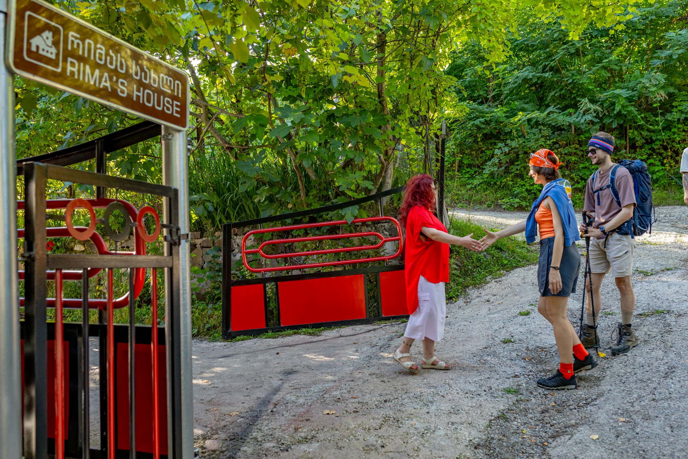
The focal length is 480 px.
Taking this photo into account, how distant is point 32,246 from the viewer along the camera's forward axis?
1.56 meters

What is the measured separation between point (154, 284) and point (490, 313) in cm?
478

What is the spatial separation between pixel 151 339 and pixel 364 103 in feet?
14.9

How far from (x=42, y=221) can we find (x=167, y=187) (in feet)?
2.29

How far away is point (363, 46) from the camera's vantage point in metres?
5.81

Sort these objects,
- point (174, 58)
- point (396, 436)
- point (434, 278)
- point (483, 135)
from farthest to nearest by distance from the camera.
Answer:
point (483, 135)
point (174, 58)
point (434, 278)
point (396, 436)

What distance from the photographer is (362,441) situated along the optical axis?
286 centimetres

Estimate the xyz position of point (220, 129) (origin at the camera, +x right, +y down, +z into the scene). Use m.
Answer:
(-1.86, -1.50, 7.20)

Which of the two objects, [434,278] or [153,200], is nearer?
[434,278]

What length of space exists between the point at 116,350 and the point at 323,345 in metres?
3.25

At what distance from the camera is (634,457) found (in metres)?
2.55

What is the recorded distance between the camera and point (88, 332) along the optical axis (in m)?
2.19

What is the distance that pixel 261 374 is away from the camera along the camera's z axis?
175 inches

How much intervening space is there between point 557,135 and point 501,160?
173 cm

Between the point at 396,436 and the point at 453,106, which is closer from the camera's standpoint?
the point at 396,436

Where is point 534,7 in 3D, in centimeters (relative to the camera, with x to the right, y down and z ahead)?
(253, -294, 633)

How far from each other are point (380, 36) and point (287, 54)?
2.28 m

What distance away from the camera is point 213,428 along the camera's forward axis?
3166 millimetres

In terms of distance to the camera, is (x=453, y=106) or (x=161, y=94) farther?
(x=453, y=106)

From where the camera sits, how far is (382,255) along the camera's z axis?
7176 mm

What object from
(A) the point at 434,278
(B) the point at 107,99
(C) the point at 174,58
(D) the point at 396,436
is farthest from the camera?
(C) the point at 174,58

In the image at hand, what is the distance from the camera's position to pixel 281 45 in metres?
5.16

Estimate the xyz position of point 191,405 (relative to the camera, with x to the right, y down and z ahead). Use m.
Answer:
(-0.75, 0.87, 2.35)
